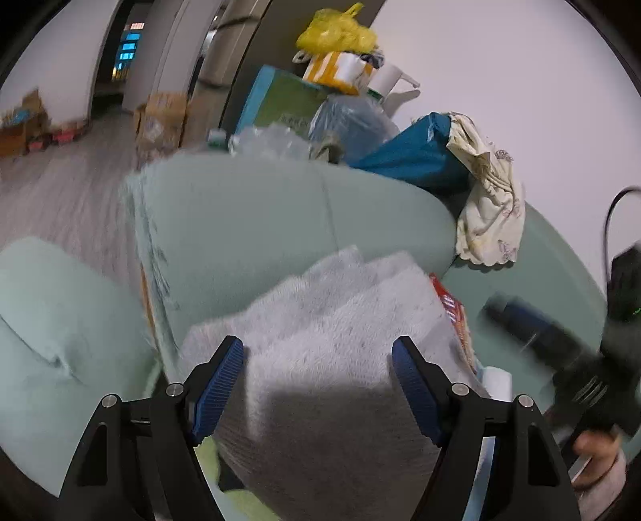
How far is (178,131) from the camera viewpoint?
105.5cm

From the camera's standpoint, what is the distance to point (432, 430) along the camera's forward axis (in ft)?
0.205

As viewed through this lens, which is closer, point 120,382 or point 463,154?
point 120,382

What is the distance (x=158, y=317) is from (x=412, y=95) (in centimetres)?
95.6

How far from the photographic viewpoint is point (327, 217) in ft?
0.892

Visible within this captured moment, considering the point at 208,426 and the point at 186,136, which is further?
the point at 186,136

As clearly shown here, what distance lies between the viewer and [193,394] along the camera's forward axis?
68 mm

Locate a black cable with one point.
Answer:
(607,220)

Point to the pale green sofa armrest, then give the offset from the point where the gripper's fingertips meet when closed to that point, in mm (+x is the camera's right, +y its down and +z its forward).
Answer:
(301, 224), offset (-16, -85, 117)

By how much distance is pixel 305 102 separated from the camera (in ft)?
2.342

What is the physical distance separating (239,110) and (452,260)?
2.918 ft

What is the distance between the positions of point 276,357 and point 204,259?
0.109 metres

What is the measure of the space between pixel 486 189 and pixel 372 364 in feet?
1.730

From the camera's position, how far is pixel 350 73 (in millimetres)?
615

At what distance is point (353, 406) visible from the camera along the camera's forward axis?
0.107 metres

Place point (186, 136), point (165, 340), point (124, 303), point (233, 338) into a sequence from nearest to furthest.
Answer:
point (233, 338) < point (165, 340) < point (124, 303) < point (186, 136)

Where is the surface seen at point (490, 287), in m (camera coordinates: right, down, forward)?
(0.433, 0.035, 0.510)

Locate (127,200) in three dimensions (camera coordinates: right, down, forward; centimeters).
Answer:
(-17.4, -6.7, 17.0)

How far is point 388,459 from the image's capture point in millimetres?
91

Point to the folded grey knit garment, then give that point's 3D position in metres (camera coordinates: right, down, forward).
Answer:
(341, 332), at (0.013, 0.032, 0.132)
